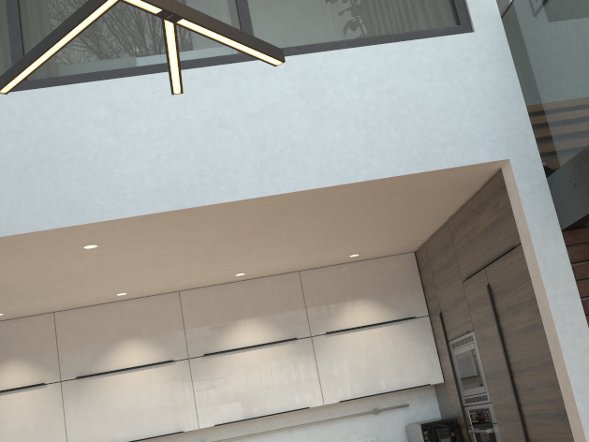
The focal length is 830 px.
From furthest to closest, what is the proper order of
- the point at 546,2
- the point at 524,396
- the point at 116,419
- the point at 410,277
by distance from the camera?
the point at 410,277
the point at 116,419
the point at 524,396
the point at 546,2

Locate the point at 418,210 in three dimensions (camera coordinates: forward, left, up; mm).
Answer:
(4795, -714, 63)

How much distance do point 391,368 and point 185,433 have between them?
4.92 feet

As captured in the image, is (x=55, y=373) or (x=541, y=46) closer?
(x=541, y=46)

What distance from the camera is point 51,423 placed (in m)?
5.57

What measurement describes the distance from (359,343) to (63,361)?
2.03 m

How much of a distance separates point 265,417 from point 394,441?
39.5 inches

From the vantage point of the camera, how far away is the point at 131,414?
5.62m

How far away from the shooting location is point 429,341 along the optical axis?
5.92 metres

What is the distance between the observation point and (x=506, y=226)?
4265mm

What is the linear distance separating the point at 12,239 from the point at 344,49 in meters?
1.84

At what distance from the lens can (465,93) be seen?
4.14 metres

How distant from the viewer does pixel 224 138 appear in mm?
3974

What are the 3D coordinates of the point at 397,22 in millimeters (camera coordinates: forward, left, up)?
(4263, -535, 1028)

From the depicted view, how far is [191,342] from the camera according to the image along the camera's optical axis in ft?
19.0

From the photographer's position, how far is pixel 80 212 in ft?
12.5

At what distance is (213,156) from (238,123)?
0.69ft

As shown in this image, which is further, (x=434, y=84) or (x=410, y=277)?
(x=410, y=277)

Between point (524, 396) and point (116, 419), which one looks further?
point (116, 419)

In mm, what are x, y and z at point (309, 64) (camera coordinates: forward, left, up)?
(4109, -75, 783)

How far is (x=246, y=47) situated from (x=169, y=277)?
13.2ft

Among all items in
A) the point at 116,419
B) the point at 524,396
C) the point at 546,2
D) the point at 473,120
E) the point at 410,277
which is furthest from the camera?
the point at 410,277

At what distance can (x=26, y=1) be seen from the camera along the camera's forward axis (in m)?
4.12
